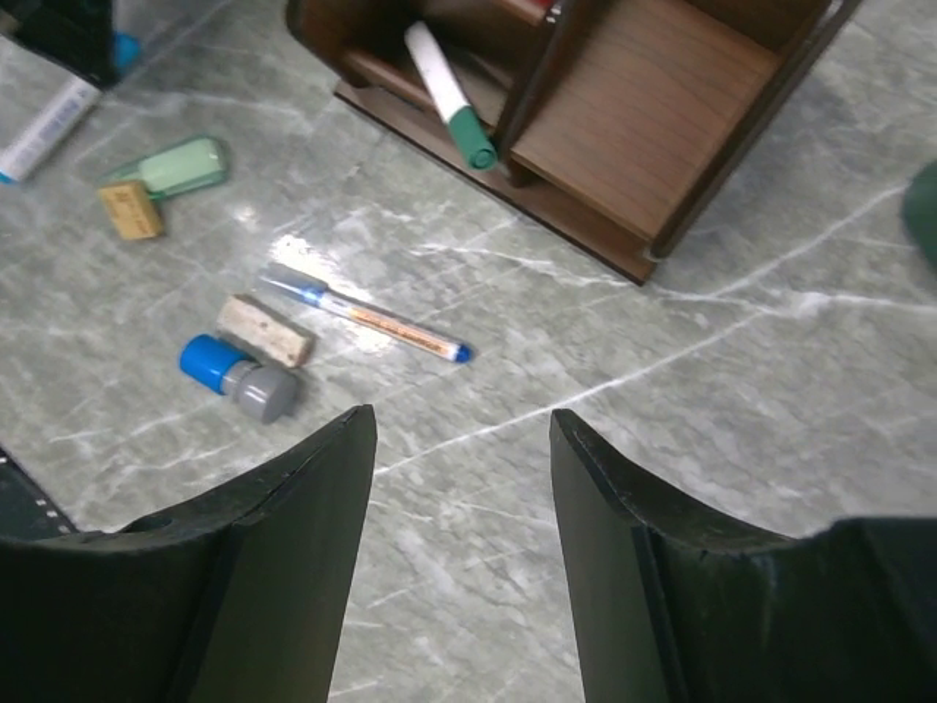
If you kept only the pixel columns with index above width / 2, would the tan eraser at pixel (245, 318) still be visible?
no
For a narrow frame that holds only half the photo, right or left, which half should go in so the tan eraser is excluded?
right
